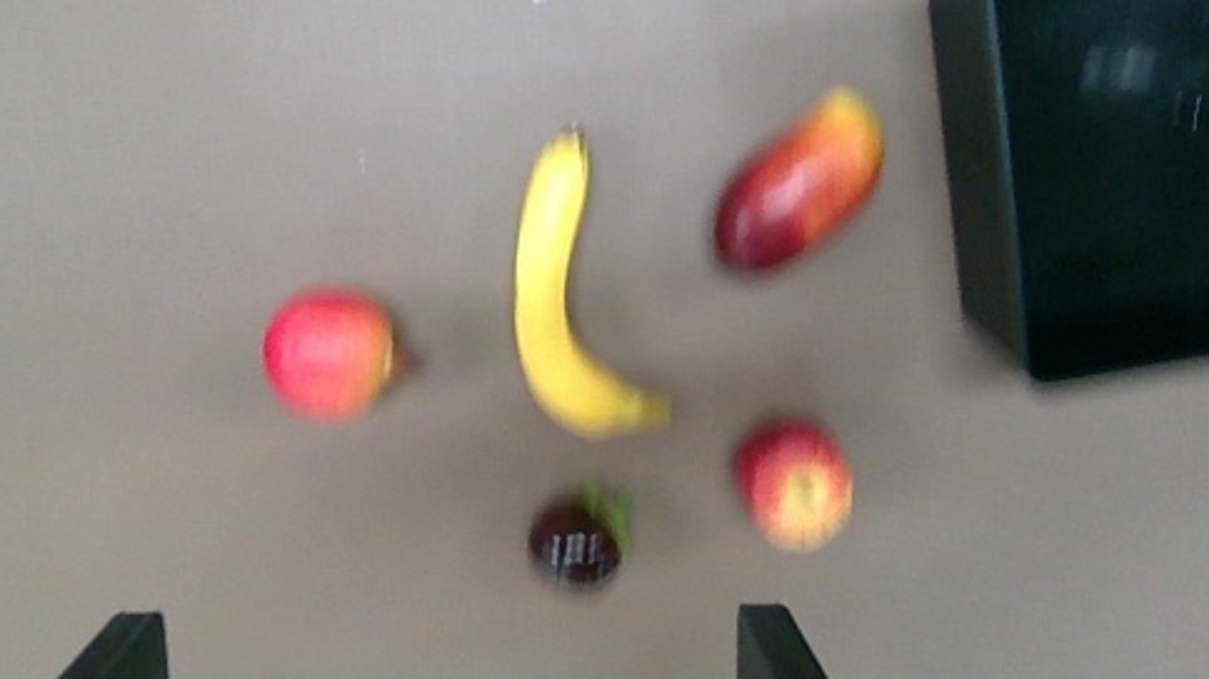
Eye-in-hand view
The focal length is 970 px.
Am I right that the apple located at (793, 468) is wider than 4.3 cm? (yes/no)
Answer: Yes
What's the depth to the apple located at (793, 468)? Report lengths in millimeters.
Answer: Roughly 563 mm
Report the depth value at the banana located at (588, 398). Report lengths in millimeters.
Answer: Roughly 597 mm
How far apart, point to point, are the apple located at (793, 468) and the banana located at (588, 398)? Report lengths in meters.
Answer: Roughly 0.127 m
